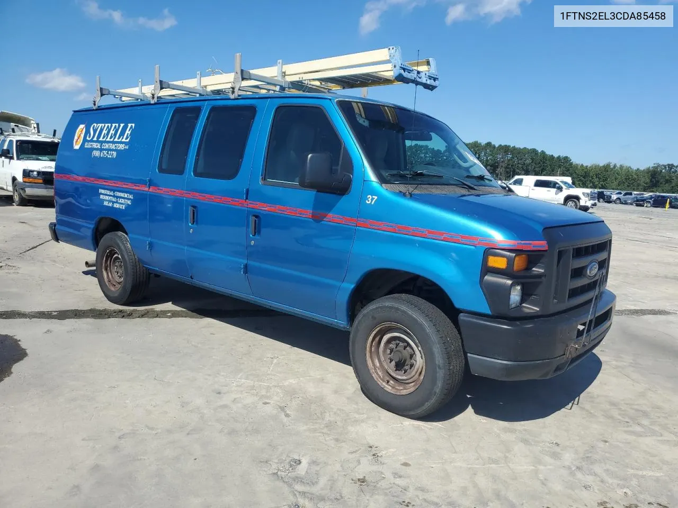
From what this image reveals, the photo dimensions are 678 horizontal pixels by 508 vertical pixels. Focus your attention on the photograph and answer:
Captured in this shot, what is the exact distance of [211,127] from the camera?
198 inches

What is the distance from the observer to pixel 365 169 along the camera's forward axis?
3902 millimetres

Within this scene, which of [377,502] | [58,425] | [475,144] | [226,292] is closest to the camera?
[377,502]

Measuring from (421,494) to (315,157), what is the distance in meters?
2.28

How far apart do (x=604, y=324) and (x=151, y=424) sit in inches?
134

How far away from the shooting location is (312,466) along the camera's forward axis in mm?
3166

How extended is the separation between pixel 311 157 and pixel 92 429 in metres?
2.32

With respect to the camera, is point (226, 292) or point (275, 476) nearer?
point (275, 476)

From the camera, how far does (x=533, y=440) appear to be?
144 inches

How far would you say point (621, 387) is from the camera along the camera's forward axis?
4641 millimetres

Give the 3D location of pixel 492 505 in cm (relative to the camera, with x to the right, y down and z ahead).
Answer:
(83, 136, 289)

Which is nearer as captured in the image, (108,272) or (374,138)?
(374,138)

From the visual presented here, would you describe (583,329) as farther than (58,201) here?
No

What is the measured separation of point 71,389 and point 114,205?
2.56 m

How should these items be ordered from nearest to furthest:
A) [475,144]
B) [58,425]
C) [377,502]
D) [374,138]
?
[377,502] → [58,425] → [374,138] → [475,144]

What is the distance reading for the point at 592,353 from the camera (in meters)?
5.44

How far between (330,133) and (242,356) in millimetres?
2147

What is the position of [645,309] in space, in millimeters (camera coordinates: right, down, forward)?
(4189, 757, 7312)

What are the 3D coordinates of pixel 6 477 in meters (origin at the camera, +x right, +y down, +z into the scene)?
(-1.81, 1.22, 2.91)

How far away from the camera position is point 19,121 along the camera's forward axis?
2491 cm

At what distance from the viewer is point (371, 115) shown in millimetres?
4297

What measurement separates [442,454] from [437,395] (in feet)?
1.24

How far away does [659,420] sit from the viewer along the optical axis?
13.2 ft
